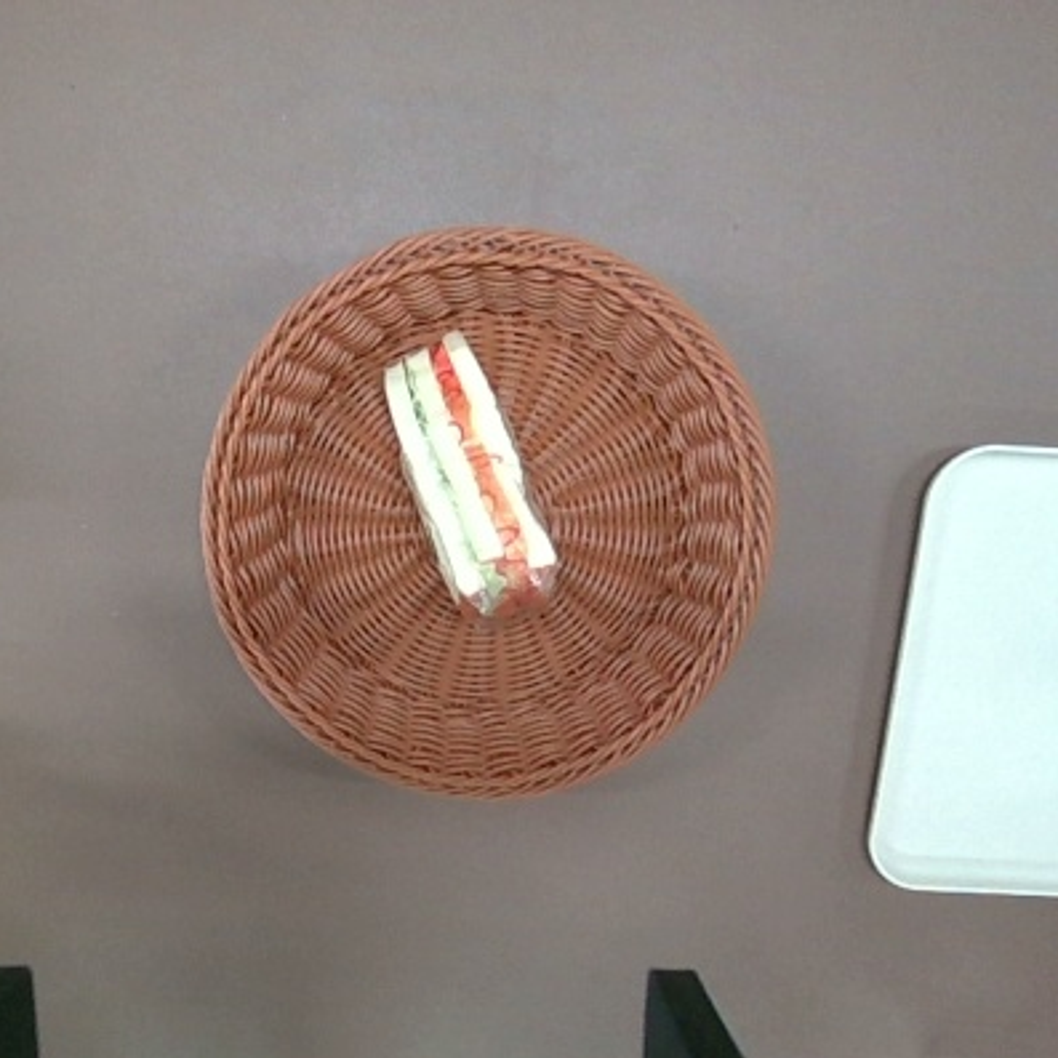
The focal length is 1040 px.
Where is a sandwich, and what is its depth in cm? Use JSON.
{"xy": [470, 478], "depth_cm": 47.8}
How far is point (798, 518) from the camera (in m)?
0.577
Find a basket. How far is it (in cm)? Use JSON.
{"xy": [286, 574], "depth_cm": 57.9}
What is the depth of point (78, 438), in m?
0.579
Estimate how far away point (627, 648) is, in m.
0.581
